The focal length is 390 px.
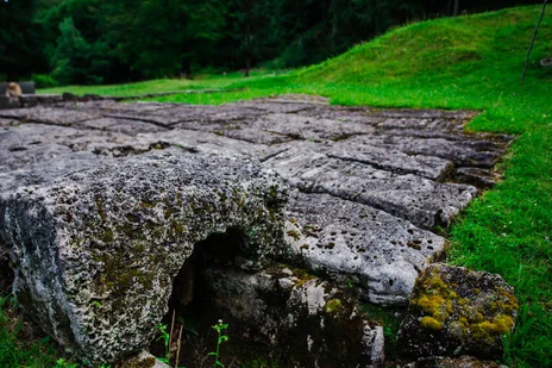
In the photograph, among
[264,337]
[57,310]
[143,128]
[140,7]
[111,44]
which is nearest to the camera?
[57,310]

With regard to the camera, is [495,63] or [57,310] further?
[495,63]

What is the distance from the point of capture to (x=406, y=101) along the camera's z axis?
24.1 ft

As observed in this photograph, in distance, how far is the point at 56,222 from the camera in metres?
1.48

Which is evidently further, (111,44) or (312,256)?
(111,44)

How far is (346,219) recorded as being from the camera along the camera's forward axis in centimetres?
257

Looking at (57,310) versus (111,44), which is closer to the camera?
(57,310)

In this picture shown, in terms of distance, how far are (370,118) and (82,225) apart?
17.1 ft

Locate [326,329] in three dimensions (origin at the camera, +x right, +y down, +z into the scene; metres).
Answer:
(0.24, 0.69, 1.86)

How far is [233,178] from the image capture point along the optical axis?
203cm

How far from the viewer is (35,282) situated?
1.67 metres

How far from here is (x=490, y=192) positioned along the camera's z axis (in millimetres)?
3070

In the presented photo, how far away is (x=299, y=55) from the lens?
3513 cm

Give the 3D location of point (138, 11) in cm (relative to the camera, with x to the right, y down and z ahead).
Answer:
(-1291, -1616, 3559)

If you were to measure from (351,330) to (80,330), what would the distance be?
1.17 metres

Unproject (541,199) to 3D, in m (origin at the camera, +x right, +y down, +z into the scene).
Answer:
(1.88, 0.11, 2.92)

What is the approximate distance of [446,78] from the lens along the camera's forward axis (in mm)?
10884

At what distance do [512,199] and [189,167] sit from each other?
233cm

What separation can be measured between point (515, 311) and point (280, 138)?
328 centimetres

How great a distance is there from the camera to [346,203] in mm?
2822

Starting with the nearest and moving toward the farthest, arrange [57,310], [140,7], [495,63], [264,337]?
[57,310] < [264,337] < [495,63] < [140,7]

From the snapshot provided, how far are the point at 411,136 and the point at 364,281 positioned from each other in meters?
3.08

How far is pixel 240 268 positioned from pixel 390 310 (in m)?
0.80
